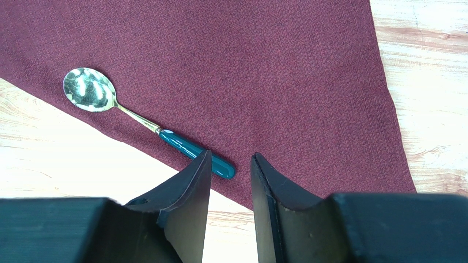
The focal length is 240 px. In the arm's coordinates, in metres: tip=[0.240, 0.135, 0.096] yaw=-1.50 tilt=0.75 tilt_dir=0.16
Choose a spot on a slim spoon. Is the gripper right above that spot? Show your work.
Slim spoon: at (88, 88)
Going straight down, the gripper lands at: (237, 136)
Offset right in the picture ~ -0.142 m
Offset up in the picture ~ 0.048 m
Picture right, in the arm's axes = (cos(yaw), sin(yaw)) = (cos(-1.50), sin(-1.50)) = (0.071, -0.997)
Picture up, in the arm's axes = (-sin(yaw), cos(yaw)) = (0.997, 0.071)
Move = offset right * picture right + offset up * picture up = -0.142 * (0.071, -0.997) + 0.048 * (0.997, 0.071) = (0.038, 0.145) m
Target = tip + move = (0.240, 0.135) + (0.038, 0.145) = (0.278, 0.280) m
Distance to move = sqrt(0.038**2 + 0.145**2) = 0.150 m
Lined up (within 0.02 m)? 0.150 >= 0.02, so no
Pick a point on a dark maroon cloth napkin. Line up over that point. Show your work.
Dark maroon cloth napkin: at (254, 75)
Going straight down, the gripper lands at: (237, 136)
Offset right in the picture ~ 0.016 m
Offset up in the picture ~ 0.058 m
Picture right, in the arm's axes = (cos(yaw), sin(yaw)) = (cos(-1.50), sin(-1.50)) = (0.071, -0.997)
Picture up, in the arm's axes = (-sin(yaw), cos(yaw)) = (0.997, 0.071)
Move = offset right * picture right + offset up * picture up = 0.016 * (0.071, -0.997) + 0.058 * (0.997, 0.071) = (0.059, -0.012) m
Target = tip + move = (0.240, 0.135) + (0.059, -0.012) = (0.299, 0.123) m
Distance to move = sqrt(0.059**2 + (-0.012)**2) = 0.060 m
Lined up to begin with (within 0.02 m)? 0.060 >= 0.02, so no
